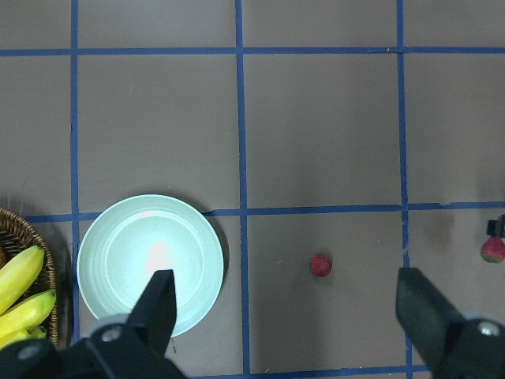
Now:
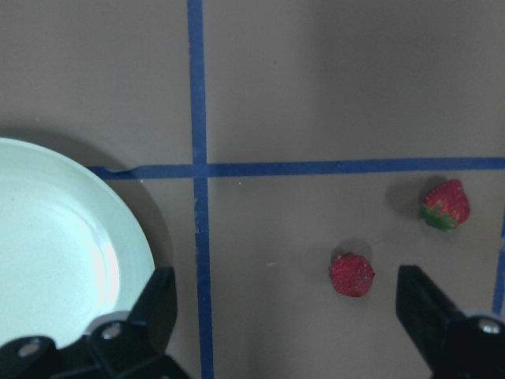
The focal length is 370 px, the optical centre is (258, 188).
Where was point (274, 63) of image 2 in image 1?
[278, 161]
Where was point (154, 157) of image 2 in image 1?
[222, 205]
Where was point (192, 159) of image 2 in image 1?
[240, 206]
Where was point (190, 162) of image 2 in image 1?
[238, 207]
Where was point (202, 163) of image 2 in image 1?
[244, 208]
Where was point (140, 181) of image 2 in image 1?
[215, 217]
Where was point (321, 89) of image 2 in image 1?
[301, 173]
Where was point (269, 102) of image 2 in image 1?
[276, 179]
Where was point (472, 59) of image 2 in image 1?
[374, 157]
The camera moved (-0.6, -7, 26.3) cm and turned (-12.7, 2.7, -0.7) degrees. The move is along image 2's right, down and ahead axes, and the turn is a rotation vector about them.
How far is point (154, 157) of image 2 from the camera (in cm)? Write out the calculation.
Match in image 1: (222, 205)
Lens distortion: small
Without the rotation = (222, 205) rotated by (12.7, -2.7, 0.7) degrees = (204, 122)
Disparity in x = 204 − 154 = 50 px
Pixels from centre = 204 − 258 = -54 px
Depth = (focal length × move right − pixels from centre × move ahead) ÷ disparity = (370 × (-0.6) − (-54) × 26.3) ÷ 50 = (-222 − (-1420.2)) ÷ 50 = 1198.2 ÷ 50 = 24.0 cm
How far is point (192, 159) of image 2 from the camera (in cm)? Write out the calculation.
Match in image 1: (240, 206)
Lens distortion: small
Without the rotation = (240, 206) rotated by (12.7, -2.7, 0.7) degrees = (222, 123)
Disparity in y = 123 − 159 = -36 px
Pixels from centre = 123 − 188 = -65 px
Depth = (focal length × move down − pixels from centre × move ahead) ÷ disparity = (370 × (-7) − (-65) × 26.3) ÷ (-36) = (-2590 − (-1709.5)) ÷ (-36) = -880.5 ÷ (-36) = 24.5 cm
